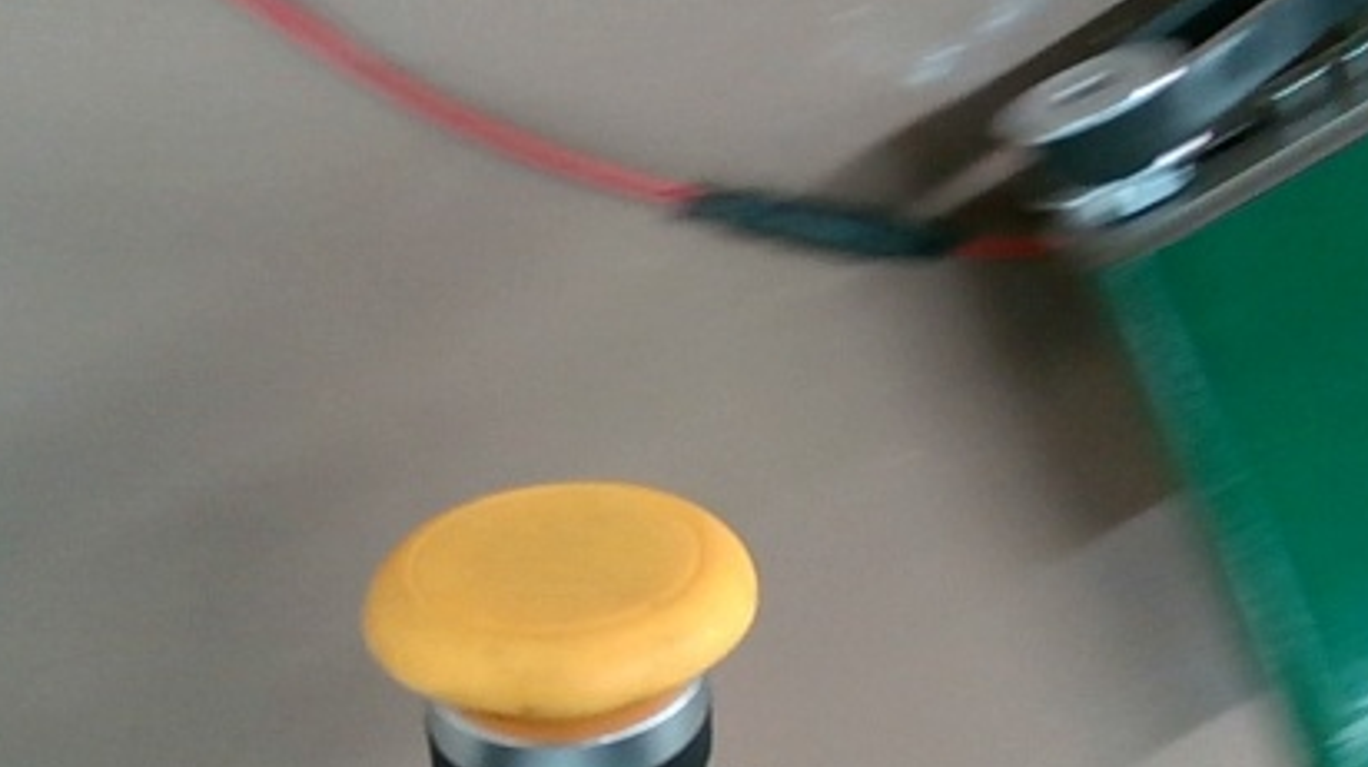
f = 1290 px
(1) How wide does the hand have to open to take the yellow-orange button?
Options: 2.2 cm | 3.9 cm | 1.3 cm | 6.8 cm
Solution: 3.9 cm
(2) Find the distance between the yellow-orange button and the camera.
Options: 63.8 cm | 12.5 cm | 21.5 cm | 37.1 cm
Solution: 12.5 cm
